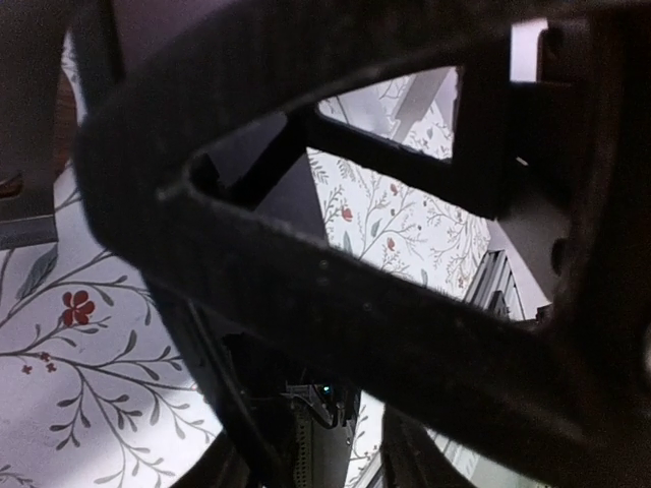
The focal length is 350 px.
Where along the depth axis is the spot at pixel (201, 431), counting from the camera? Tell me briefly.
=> From the viewpoint of this photo, the spot at pixel (201, 431) is 13.9 cm away.
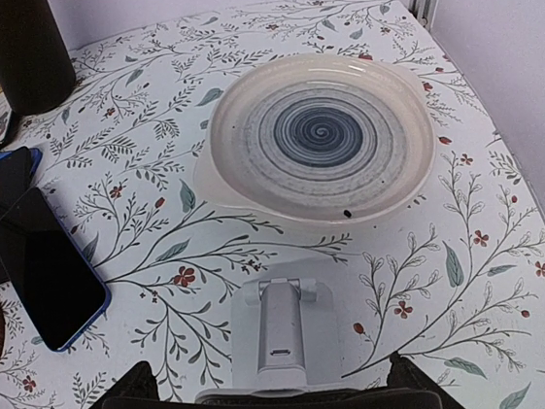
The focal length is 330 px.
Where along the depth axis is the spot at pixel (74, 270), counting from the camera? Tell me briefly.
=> From the viewpoint of this photo, the spot at pixel (74, 270) is 22.1 cm away.
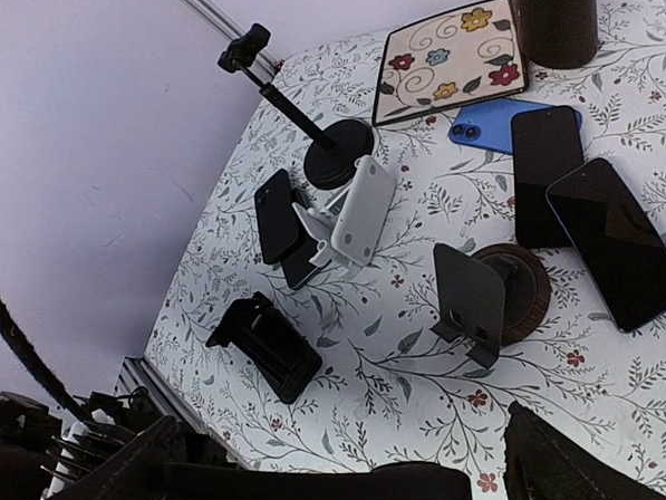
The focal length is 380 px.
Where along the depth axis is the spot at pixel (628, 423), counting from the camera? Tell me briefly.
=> From the viewpoint of this photo, the spot at pixel (628, 423) is 20.4 cm away.
